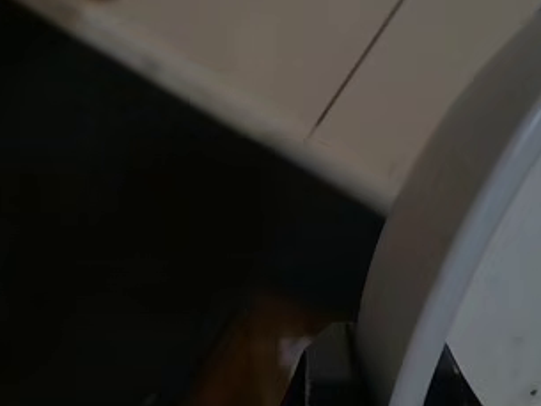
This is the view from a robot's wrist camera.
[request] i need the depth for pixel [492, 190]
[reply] approx. 6.4cm
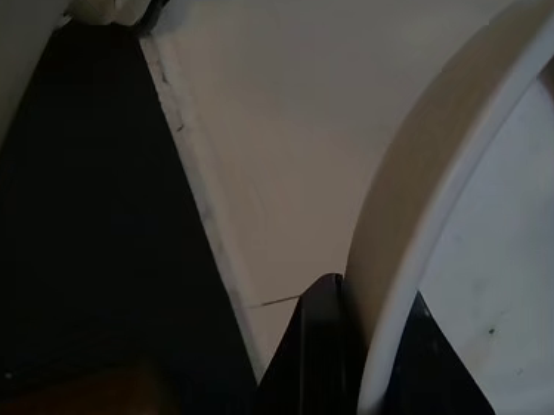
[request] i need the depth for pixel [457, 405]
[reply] approx. 6.8cm
